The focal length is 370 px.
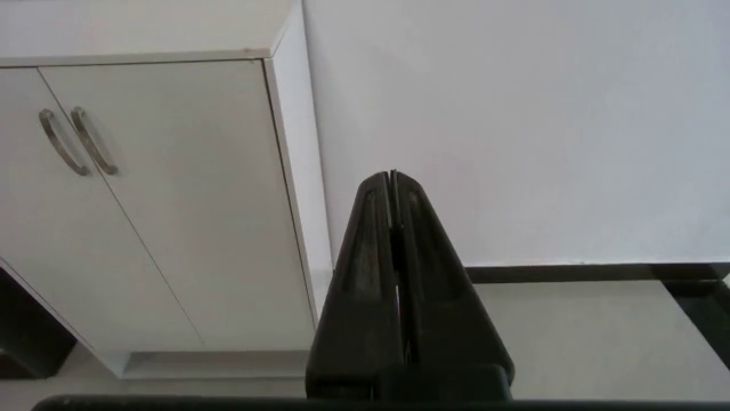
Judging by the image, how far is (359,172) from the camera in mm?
890

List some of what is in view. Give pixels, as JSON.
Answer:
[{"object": "black skirting strip", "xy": [593, 274]}, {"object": "floor", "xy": [593, 331]}]

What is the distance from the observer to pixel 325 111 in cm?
78.5

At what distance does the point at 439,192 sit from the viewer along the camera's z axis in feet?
3.137
